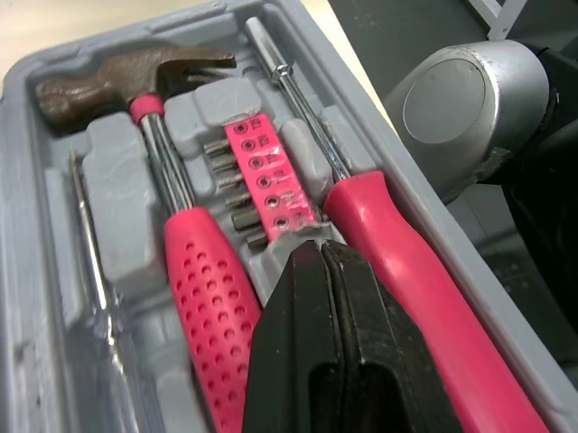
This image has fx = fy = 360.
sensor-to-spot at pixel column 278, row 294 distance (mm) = 77
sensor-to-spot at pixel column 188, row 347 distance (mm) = 100
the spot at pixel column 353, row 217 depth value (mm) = 103
